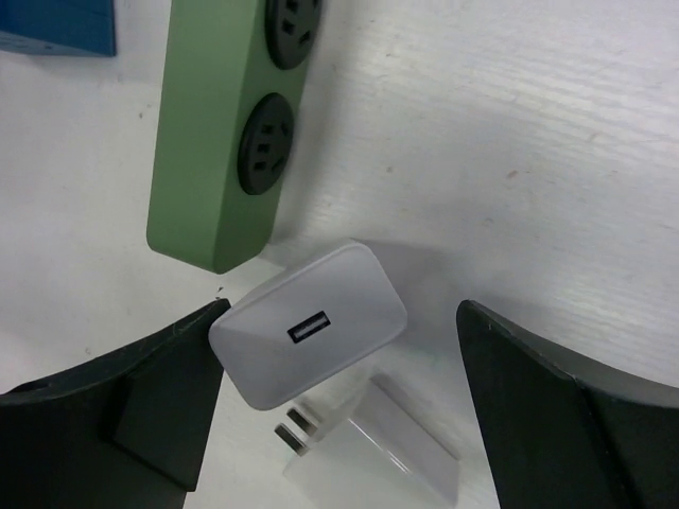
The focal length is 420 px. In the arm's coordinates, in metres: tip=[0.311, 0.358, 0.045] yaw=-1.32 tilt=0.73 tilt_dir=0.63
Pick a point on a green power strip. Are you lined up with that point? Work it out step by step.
Green power strip: pixel (218, 159)
Where the gripper would land if lowered straight down: (344, 311)
Gap right in the picture ≈ -0.035 m
Gap up in the picture ≈ 0.052 m
Picture right, in the arm's axes = (cos(yaw), sin(yaw)) = (cos(-1.32), sin(-1.32)) = (0.248, -0.969)
Picture up, in the arm's axes = (-sin(yaw), cos(yaw)) = (0.969, 0.248)
Move = gap right × picture right + gap up × picture up = -0.035 × (0.248, -0.969) + 0.052 × (0.969, 0.248) = (0.042, 0.047) m
New position = tip + move = (0.311, 0.358) + (0.042, 0.047) = (0.353, 0.405) m
Distance to move = √(0.042² + 0.047²) = 0.063 m
Lined up (within 0.02 m)? 0.063 ≥ 0.02, so no
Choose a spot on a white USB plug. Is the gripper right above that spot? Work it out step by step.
White USB plug: pixel (309, 334)
Where the gripper would land if lowered straight down: (344, 311)
Gap right in the picture ≈ 0.000 m
Gap up in the picture ≈ 0.003 m
Picture right, in the arm's axes = (cos(yaw), sin(yaw)) = (cos(-1.32), sin(-1.32)) = (0.248, -0.969)
Picture up, in the arm's axes = (-sin(yaw), cos(yaw)) = (0.969, 0.248)
Move = gap right × picture right + gap up × picture up = 0.000 × (0.248, -0.969) + 0.003 × (0.969, 0.248) = (0.003, 0.001) m
New position = tip + move = (0.311, 0.358) + (0.003, 0.001) = (0.314, 0.359) m
Distance to move = √(0.003² + 0.001²) = 0.003 m
Lined up (within 0.02 m)? 0.003 < 0.02, so yes
